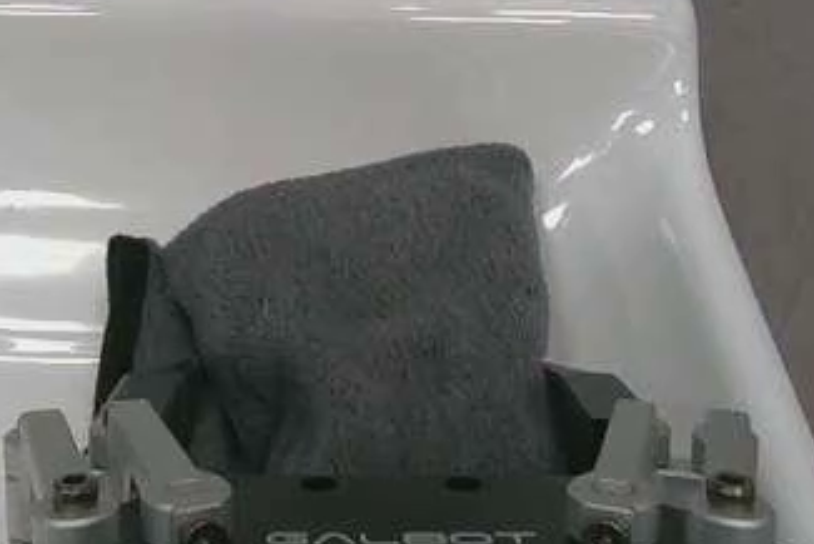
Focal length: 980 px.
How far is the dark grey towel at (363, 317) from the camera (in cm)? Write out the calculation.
Real size ≈ 9.1 cm
Endpoints: (141, 331), (546, 307)
Size in the image = √((546 - 141)² + (331 - 307)²) = 406 px
Distance = focal length · real size / size in the image = 980 · 9.1 / 406 = 22.0 cm
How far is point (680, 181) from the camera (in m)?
0.241
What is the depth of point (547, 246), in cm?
24.8
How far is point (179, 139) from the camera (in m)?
0.268
